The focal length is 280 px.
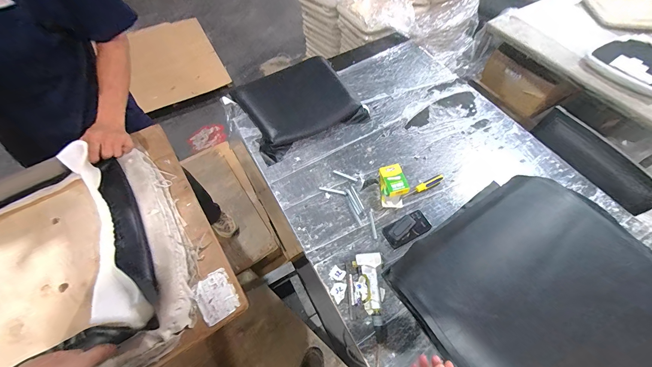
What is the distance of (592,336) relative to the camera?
2.073ft

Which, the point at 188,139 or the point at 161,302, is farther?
the point at 188,139

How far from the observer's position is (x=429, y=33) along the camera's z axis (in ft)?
5.65

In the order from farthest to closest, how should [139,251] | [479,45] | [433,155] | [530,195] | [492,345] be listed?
[479,45]
[433,155]
[530,195]
[492,345]
[139,251]

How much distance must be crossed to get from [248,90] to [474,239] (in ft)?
3.57

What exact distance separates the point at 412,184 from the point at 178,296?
842 mm

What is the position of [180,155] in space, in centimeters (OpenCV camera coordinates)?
(-114.1, -21.6, 217.4)

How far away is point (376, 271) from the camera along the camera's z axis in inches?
34.19

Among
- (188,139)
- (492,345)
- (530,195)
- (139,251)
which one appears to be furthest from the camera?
(188,139)

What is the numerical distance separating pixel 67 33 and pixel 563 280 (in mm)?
1282

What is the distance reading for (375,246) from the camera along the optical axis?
0.95 metres

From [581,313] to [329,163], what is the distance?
84.5 centimetres

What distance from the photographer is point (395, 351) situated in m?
0.79

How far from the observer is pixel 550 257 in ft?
2.37

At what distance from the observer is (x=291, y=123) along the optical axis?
1.20 metres

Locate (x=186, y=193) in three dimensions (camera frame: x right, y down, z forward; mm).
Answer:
(-368, 25, 730)

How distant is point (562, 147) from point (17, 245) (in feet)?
5.86

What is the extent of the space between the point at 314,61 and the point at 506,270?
3.841 feet

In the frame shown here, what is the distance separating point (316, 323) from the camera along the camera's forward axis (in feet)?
4.62

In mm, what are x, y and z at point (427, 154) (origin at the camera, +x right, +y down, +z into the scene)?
(419, -121, 1143)

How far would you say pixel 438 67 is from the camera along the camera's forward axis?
4.559 ft

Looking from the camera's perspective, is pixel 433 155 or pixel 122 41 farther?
pixel 433 155

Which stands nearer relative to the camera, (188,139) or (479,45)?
(479,45)
